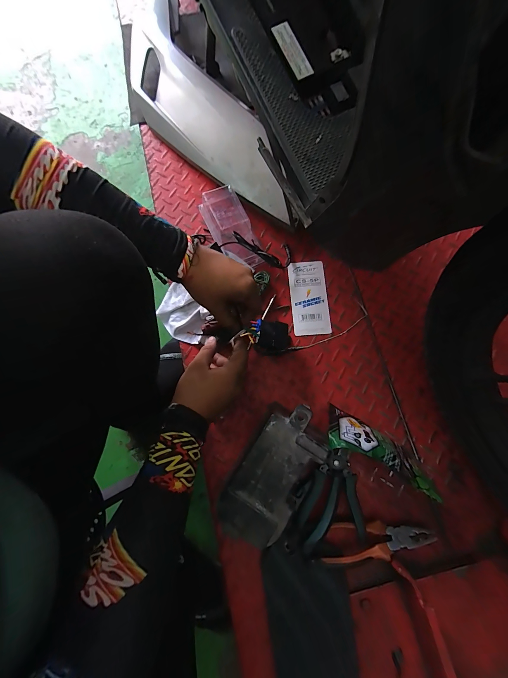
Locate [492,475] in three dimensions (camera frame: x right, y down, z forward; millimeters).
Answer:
(368, 210, 424)

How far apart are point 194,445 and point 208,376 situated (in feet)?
0.292

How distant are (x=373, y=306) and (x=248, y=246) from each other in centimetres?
26.6

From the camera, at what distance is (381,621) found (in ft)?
1.319

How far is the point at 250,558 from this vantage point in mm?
425

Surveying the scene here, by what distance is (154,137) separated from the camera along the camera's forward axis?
626mm

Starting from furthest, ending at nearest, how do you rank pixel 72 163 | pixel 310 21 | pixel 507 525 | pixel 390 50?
pixel 507 525, pixel 310 21, pixel 72 163, pixel 390 50

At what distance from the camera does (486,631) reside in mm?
398

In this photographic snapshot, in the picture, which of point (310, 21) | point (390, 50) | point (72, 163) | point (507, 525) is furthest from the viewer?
point (507, 525)

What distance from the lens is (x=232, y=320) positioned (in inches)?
15.47

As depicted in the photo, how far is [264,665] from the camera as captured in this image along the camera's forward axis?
388mm

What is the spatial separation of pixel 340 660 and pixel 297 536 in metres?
0.148

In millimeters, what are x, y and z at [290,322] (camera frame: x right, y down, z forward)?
(70, -31, 519)

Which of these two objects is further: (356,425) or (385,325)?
(385,325)

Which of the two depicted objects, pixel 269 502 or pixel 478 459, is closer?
pixel 269 502

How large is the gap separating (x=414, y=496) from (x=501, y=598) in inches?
6.47

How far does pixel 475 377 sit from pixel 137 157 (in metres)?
0.977

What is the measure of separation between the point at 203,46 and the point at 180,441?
86.5cm

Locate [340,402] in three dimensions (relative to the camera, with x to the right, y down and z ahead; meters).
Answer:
(0.153, 0.112, 0.485)

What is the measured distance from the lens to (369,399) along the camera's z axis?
1.594 feet

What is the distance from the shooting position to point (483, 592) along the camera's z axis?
0.406 metres

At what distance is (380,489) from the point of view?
1.483 feet
